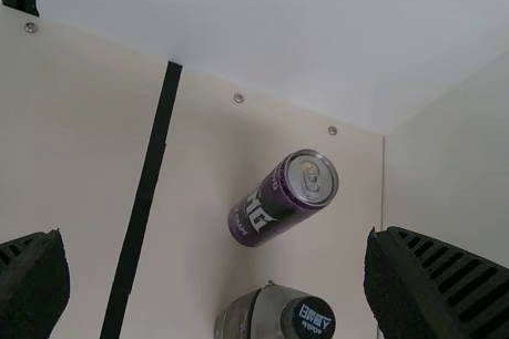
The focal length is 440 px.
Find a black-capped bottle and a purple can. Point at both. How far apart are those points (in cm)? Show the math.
Black-capped bottle: at (277, 325), depth ≈ 34.1 cm
Purple can: at (303, 185), depth ≈ 38.1 cm
Difference in the image plane ≈ 11.4 cm
Depth difference = 38.1 - 34.1 = 4.0 cm
Total distance = sqrt(difference in the image plane^2 + depth difference^2) = sqrt(11.4^2 + 4.0^2) = 12.1 cm
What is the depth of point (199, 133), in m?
0.53
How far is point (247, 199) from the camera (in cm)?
45.5
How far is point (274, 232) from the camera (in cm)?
44.8
